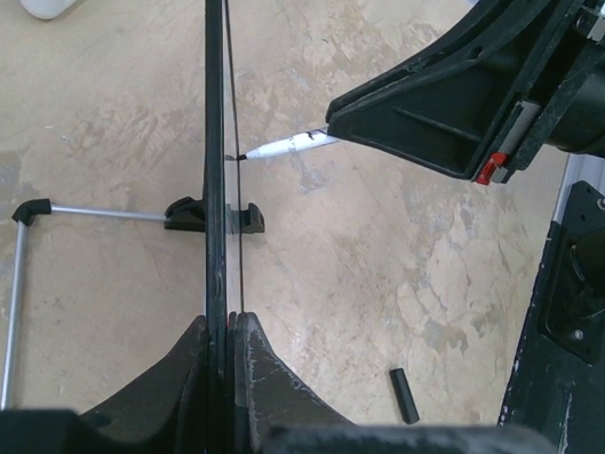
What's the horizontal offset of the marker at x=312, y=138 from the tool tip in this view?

right 42 mm

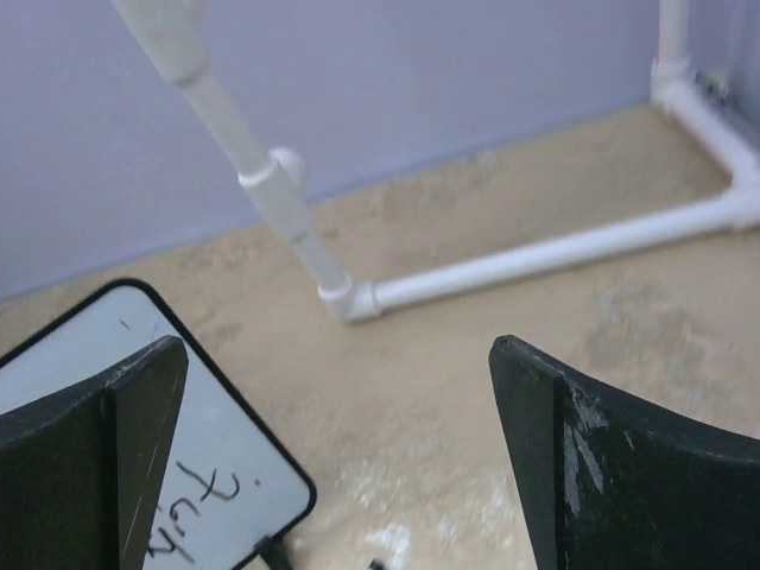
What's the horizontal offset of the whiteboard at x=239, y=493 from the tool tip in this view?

left 69 mm

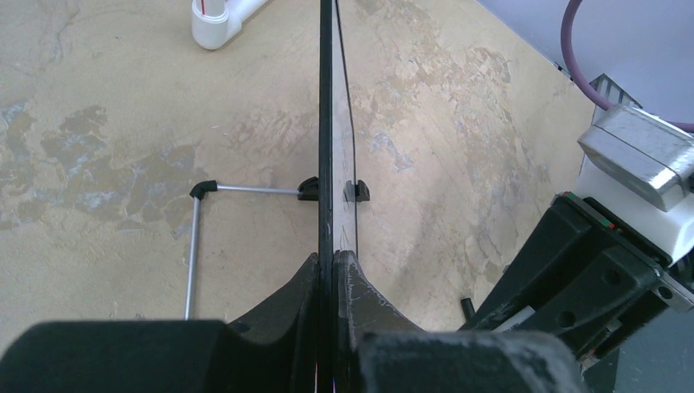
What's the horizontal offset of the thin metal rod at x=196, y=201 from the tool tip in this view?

left 134 mm

